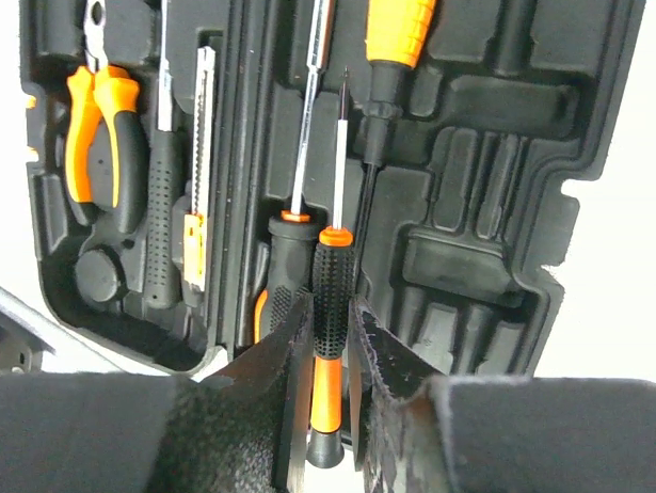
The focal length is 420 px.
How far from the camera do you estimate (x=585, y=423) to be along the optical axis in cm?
3.1

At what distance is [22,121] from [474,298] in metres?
0.324

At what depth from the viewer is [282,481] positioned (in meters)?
0.068

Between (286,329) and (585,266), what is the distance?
0.145 metres

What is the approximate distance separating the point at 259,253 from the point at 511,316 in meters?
0.122

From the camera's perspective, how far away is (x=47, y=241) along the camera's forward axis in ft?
0.880

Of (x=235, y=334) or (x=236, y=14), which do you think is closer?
(x=236, y=14)

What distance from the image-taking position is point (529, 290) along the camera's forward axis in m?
0.169

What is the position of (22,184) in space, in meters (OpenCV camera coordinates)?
(-0.227, -0.046, 0.311)

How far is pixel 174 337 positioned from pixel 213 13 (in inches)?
7.40

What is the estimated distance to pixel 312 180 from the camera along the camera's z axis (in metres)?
0.197

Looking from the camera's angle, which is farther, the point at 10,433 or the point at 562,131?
the point at 562,131

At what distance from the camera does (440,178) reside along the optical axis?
0.176 m

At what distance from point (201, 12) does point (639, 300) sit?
9.36 inches

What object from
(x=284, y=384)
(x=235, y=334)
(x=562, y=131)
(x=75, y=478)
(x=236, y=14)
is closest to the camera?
(x=75, y=478)

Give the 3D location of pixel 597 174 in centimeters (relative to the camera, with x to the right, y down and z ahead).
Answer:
(9.5, -2.5, 14.5)

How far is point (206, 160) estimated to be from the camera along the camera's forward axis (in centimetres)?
21.4

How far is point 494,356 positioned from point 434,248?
53mm

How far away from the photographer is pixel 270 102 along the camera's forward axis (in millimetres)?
195

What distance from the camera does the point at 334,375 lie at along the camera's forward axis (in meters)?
0.149

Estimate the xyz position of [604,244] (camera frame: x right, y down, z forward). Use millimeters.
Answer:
(120, -1, 178)

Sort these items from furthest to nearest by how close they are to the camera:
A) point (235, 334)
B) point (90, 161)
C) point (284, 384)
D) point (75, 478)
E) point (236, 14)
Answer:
point (90, 161) → point (235, 334) → point (236, 14) → point (284, 384) → point (75, 478)

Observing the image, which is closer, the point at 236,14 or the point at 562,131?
the point at 562,131
